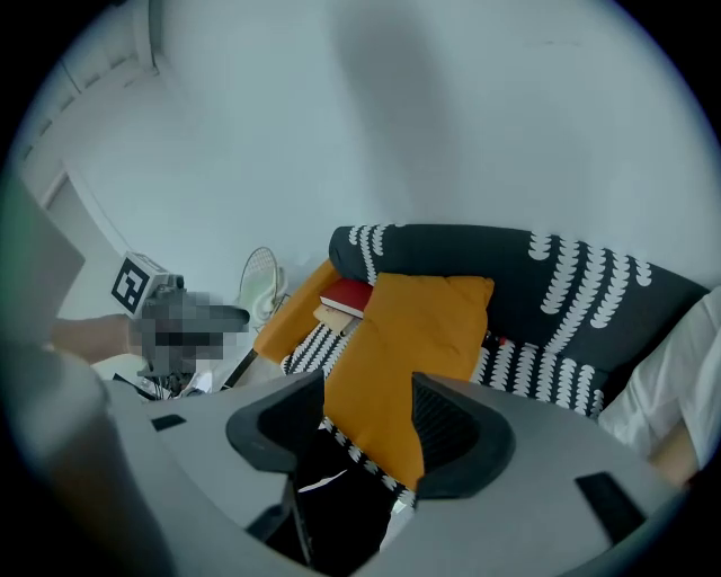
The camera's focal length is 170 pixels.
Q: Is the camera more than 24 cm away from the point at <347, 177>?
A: Yes.
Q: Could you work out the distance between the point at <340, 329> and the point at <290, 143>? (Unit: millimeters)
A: Just about 765 mm.
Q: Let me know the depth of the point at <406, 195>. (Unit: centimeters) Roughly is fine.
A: It's roughly 43 cm from the lens.
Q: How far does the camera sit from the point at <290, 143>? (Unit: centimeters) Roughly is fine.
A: Somewhere near 51 cm.
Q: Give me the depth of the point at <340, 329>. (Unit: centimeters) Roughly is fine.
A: That's 67 cm.
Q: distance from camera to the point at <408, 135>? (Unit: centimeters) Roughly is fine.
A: Somewhere near 30 cm.
